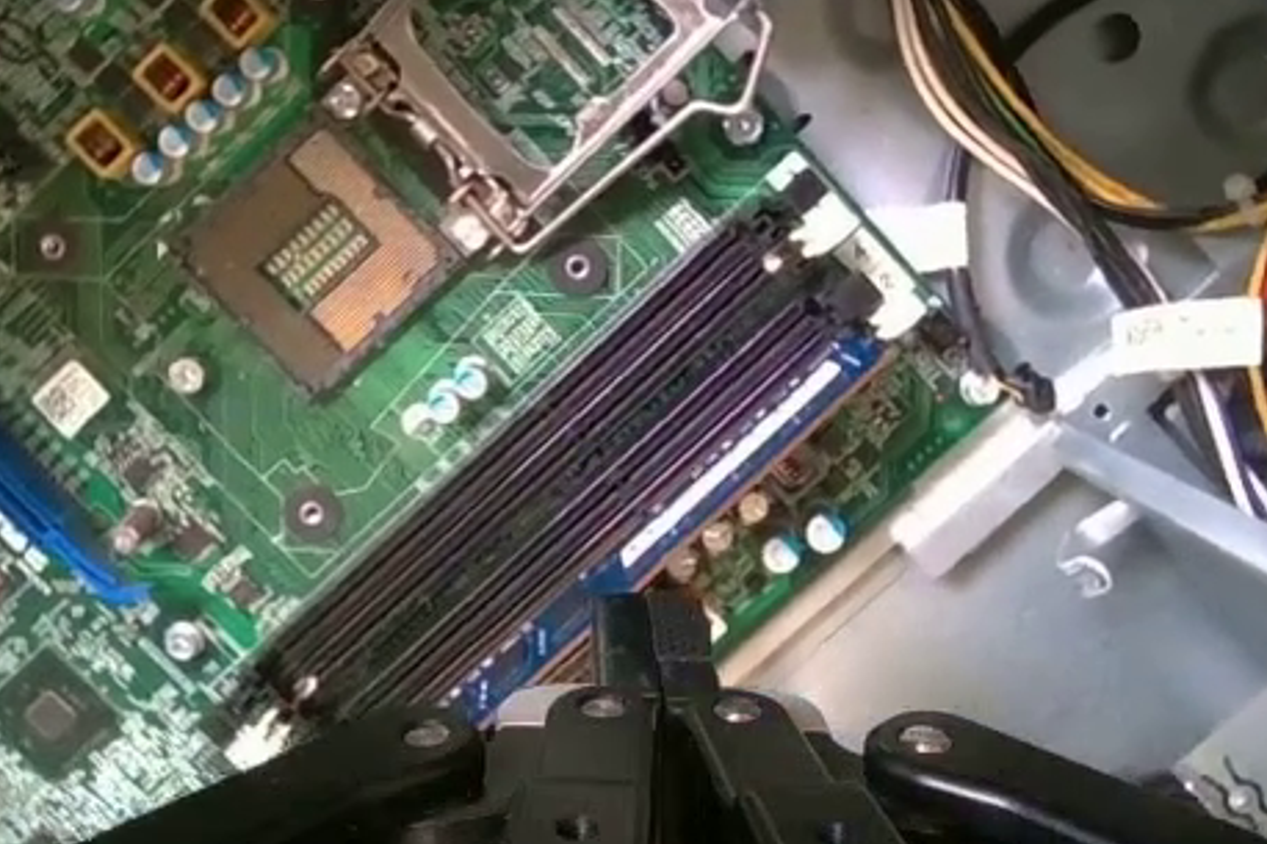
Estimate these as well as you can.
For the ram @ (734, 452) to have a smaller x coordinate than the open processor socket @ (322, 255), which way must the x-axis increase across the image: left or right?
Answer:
left
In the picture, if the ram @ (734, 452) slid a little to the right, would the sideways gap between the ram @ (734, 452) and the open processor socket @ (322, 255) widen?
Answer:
yes
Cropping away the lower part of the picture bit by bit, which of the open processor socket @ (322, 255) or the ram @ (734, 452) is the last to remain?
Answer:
the open processor socket
